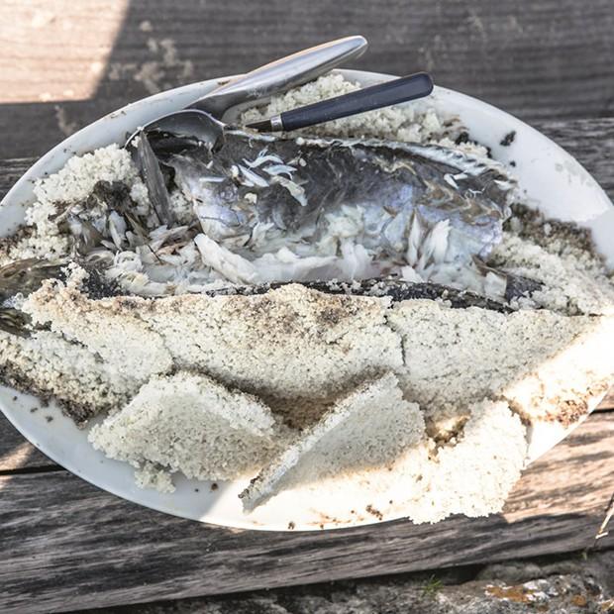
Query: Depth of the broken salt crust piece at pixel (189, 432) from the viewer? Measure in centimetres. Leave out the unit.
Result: 64.8
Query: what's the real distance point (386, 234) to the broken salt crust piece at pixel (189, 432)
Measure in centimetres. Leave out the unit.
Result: 18.1
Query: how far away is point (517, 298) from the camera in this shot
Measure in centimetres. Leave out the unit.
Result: 64.8
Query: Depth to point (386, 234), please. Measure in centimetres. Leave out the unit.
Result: 67.6
